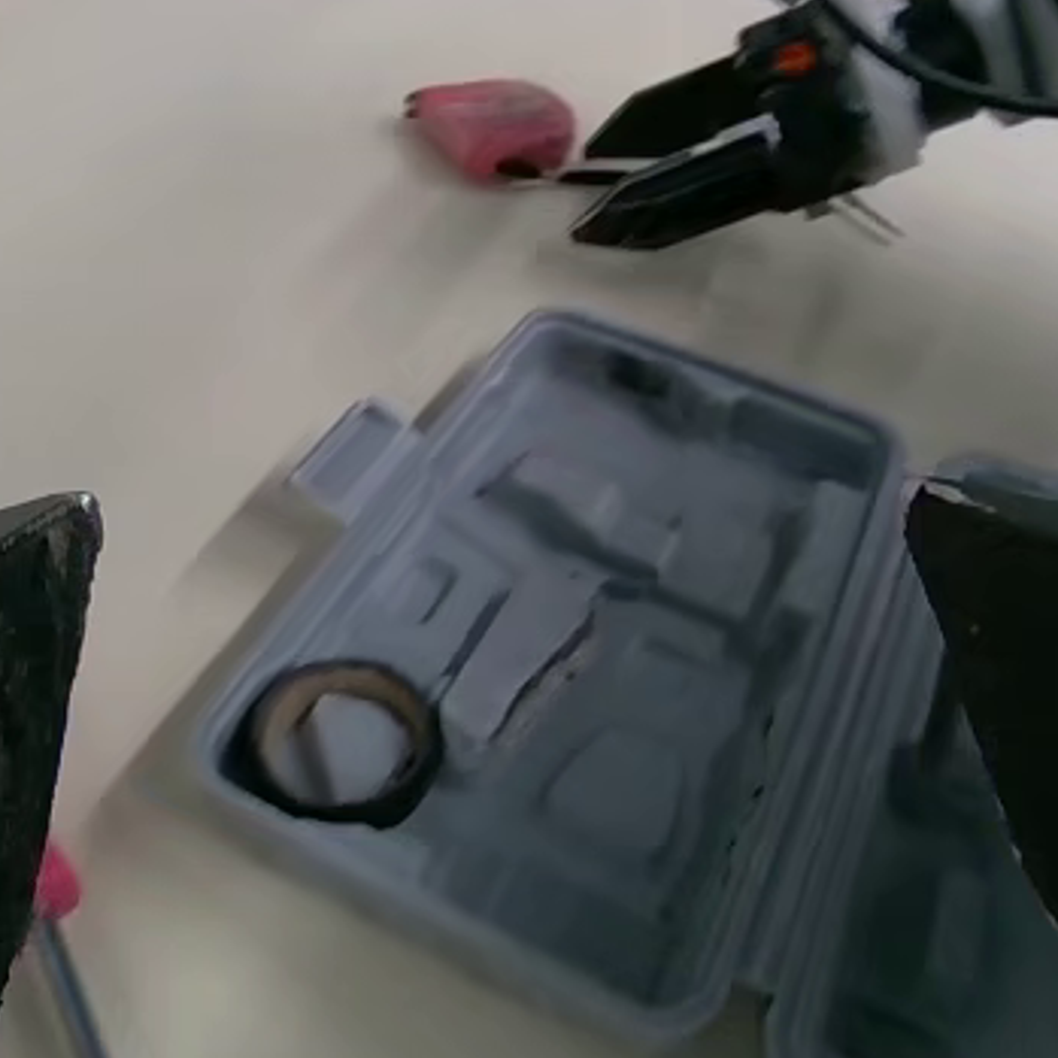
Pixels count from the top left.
the black tape roll width, estimated: 4.4 cm.
